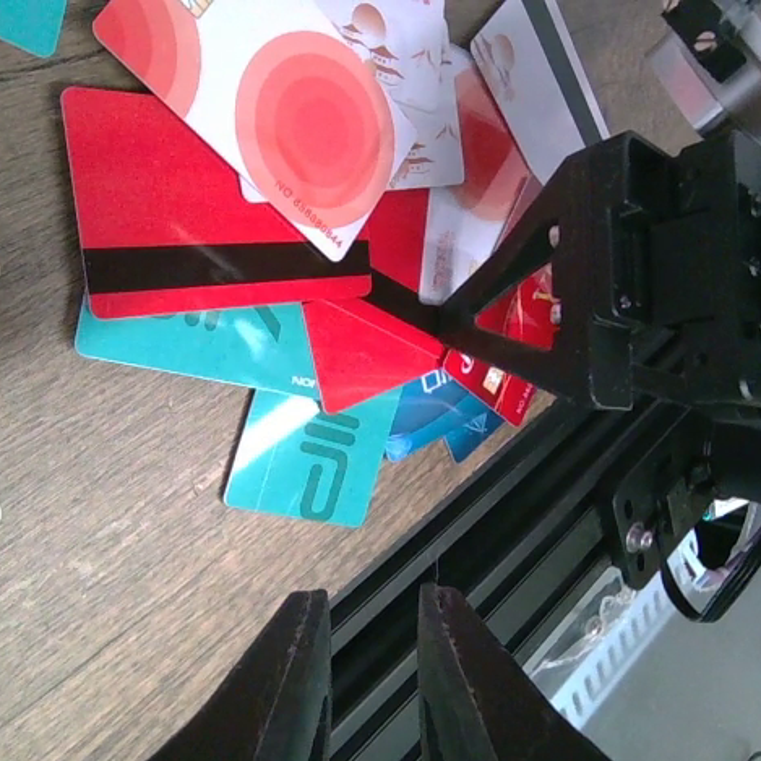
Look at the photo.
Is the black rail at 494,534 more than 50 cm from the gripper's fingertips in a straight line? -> No
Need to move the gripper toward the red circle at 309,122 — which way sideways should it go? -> left
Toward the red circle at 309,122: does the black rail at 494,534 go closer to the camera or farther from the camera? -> closer
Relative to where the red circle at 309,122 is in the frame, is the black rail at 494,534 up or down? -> down
